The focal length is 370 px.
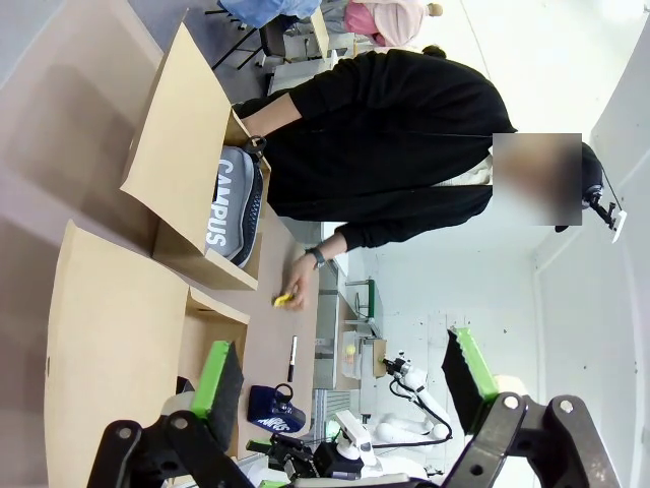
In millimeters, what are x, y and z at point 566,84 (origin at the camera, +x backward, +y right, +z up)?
(-2274, 1919, 1304)

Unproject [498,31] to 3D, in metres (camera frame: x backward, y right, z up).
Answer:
(-2.087, 1.231, 1.546)

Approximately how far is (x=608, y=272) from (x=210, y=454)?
3314 millimetres

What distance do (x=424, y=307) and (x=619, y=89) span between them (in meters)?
2.833

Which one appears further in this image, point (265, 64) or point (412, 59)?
point (265, 64)

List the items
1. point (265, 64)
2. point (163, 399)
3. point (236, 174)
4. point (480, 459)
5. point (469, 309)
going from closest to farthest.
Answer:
1. point (480, 459)
2. point (163, 399)
3. point (236, 174)
4. point (265, 64)
5. point (469, 309)

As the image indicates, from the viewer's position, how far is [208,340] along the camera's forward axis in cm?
59.7

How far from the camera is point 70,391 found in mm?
218

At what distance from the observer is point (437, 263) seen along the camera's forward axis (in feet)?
12.619

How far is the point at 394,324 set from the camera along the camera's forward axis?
3690 mm

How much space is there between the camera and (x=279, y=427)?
823 mm

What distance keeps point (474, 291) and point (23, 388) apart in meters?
3.908

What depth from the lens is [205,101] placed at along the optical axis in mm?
436

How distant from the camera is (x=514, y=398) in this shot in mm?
90

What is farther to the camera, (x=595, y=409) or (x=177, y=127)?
(x=595, y=409)

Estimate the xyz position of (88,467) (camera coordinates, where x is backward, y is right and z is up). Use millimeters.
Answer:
(-215, -190, -175)

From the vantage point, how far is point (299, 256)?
1096 mm

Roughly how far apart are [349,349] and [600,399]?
2.172 m

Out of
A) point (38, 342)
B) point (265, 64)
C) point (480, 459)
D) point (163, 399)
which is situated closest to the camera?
point (480, 459)

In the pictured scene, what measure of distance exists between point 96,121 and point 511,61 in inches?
111.44

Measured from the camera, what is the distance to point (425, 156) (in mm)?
795

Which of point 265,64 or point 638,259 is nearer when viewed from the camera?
point 638,259

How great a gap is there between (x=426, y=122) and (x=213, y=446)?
802mm
